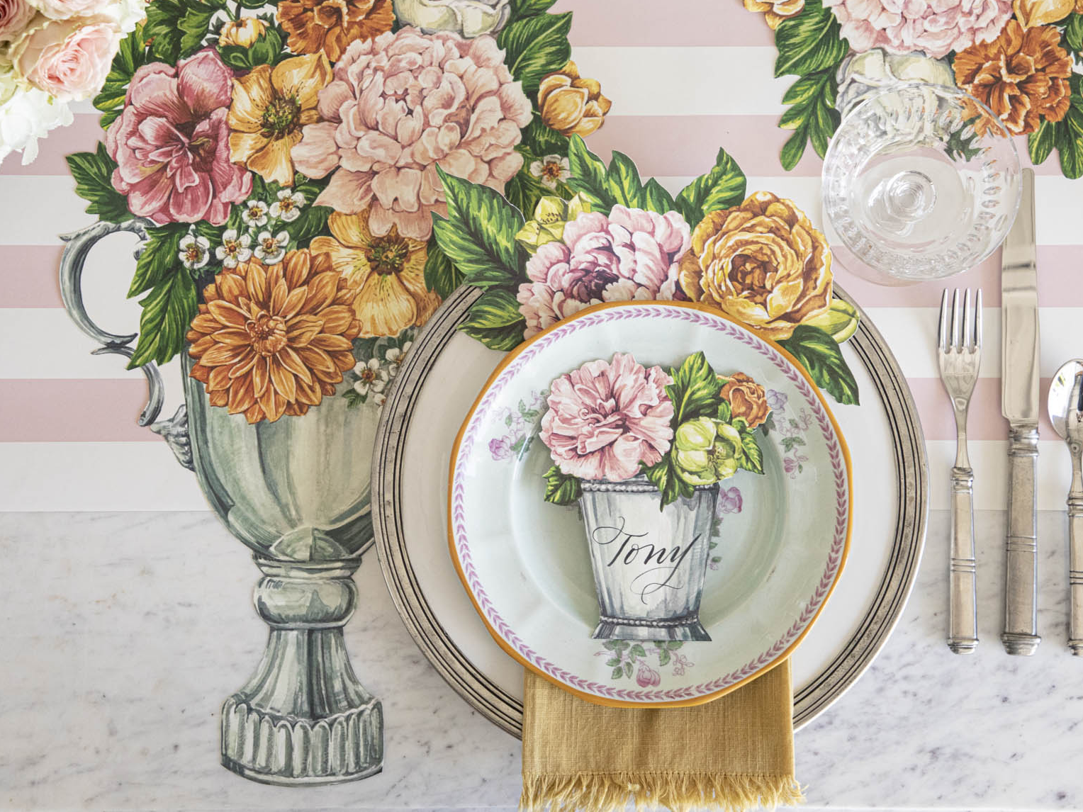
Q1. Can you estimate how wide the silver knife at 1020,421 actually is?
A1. Looks like 1.7 cm.

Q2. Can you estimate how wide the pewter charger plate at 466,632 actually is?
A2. Looks like 29.7 cm.

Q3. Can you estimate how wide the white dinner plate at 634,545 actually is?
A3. Looks like 21.6 cm.

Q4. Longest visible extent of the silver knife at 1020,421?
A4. I'd put the silver knife at 1020,421 at 26.9 cm.

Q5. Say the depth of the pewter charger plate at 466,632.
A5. Depth: 54.4 cm.

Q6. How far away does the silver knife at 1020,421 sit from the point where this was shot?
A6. 55.8 cm from the camera.

